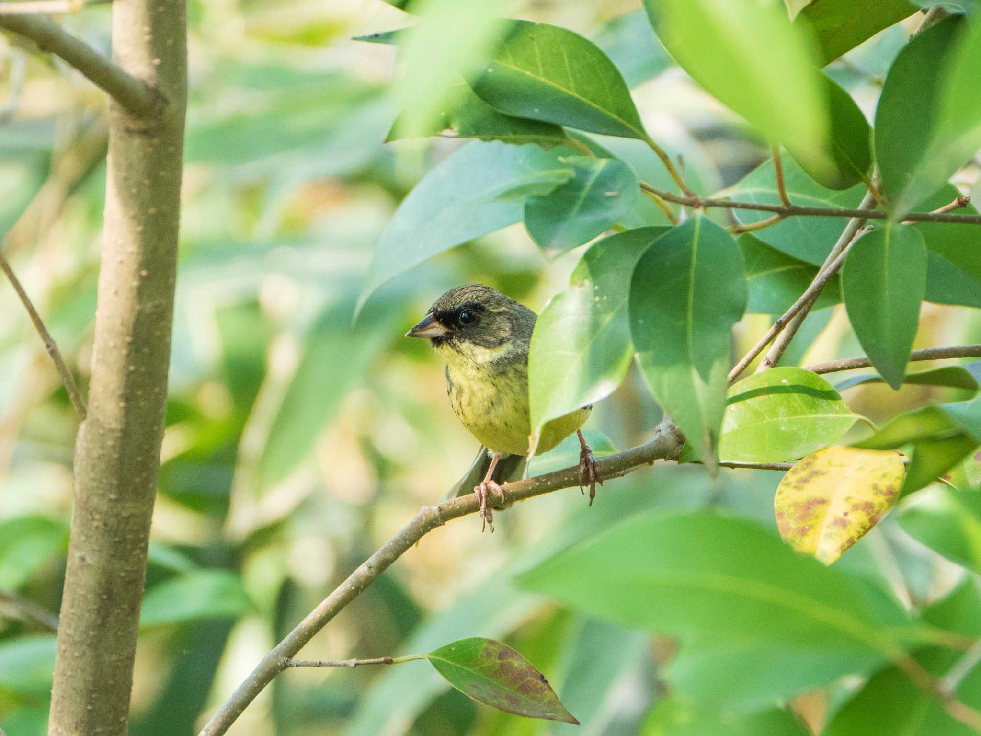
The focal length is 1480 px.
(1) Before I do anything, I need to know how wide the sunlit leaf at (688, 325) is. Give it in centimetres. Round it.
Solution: Approximately 3 cm.
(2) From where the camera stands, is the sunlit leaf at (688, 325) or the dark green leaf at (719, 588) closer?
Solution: The dark green leaf is nearer the lens.
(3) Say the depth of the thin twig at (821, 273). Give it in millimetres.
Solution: Its depth is about 523 mm.
